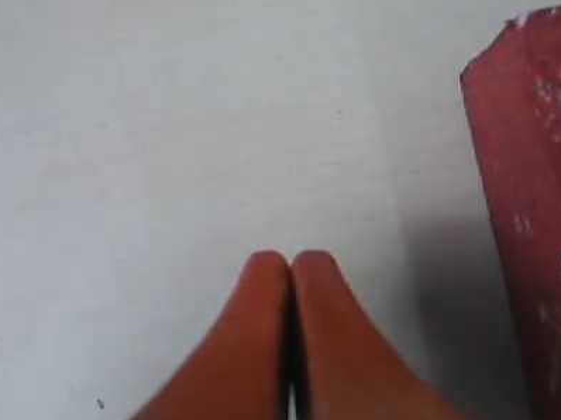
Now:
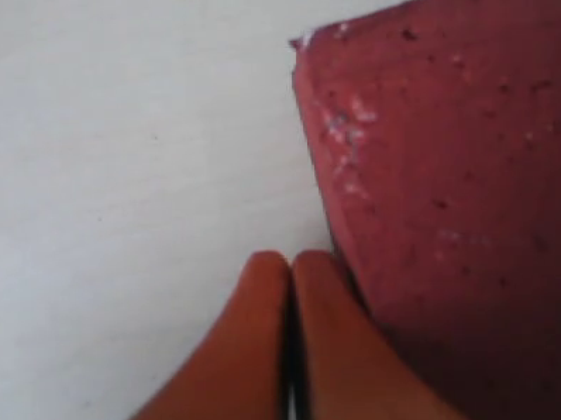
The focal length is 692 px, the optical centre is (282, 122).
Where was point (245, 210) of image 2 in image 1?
[410, 179]
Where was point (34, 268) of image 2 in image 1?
[237, 211]
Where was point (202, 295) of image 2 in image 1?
[372, 244]
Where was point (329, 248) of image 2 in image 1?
[480, 215]
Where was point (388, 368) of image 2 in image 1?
on the gripper
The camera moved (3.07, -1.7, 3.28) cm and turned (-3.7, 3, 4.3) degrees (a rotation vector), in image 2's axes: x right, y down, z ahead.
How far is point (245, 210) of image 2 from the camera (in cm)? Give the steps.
Match in image 1: (410, 179)
Lens distortion: small
With the camera's turn undone = (410, 179) rotated by (3.7, -3, -4.3) degrees = (375, 126)
Shift in x = 375 - 245 = 130 px
Pixels from centre = 375 - 282 = 93 px
Depth = (focal length * move right - pixels from centre * move ahead) / shift = (692 * 3.07 - 93 * 3.28) / 130 = (2124.44 - 305.04) / 130 = 1819.4 / 130 = 14.0 cm
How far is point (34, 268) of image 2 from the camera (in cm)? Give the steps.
Match in image 1: (237, 211)
Lens distortion: small
With the camera's turn undone = (237, 211) rotated by (3.7, -3, -4.3) degrees = (206, 171)
Shift in x = 206 - 34 = 172 px
Pixels from centre = 206 - 282 = -76 px
Depth = (focal length * move right - pixels from centre * move ahead) / shift = (692 * 3.07 - (-76) * 3.28) / 172 = (2124.44 - (-249.28)) / 172 = 2373.72 / 172 = 13.8 cm
